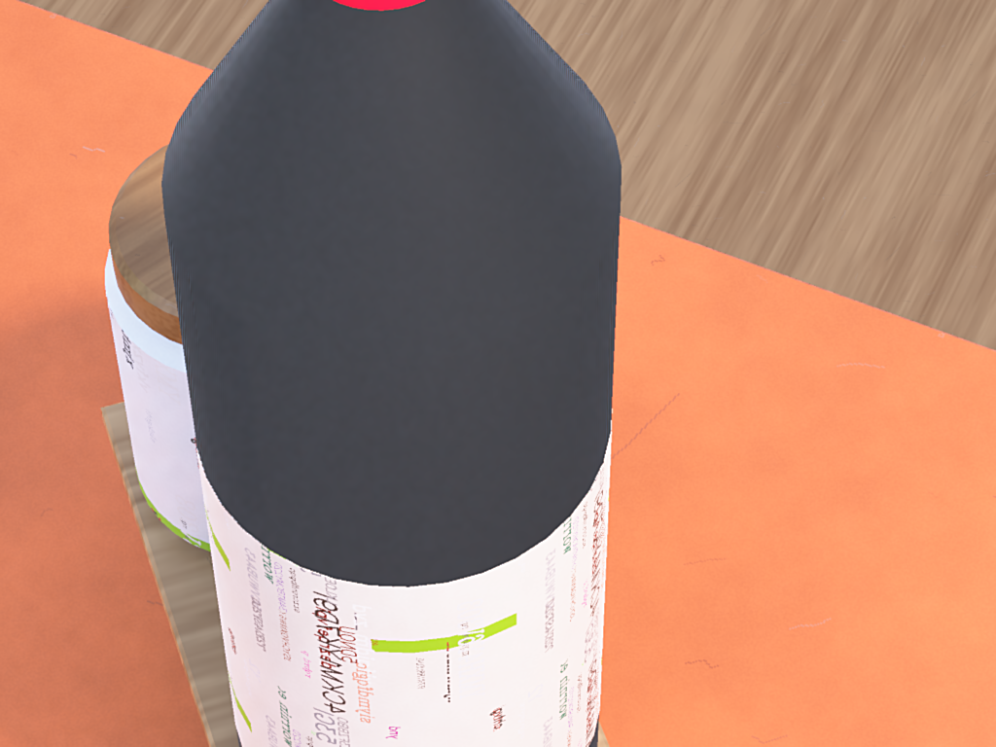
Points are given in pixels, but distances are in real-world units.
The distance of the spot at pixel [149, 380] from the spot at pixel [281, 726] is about 11 cm.
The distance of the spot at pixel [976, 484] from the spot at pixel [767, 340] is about 8 cm.
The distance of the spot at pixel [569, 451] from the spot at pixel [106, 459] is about 32 cm.
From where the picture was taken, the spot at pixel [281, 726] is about 71 cm away.
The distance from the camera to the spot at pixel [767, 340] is 96 cm.
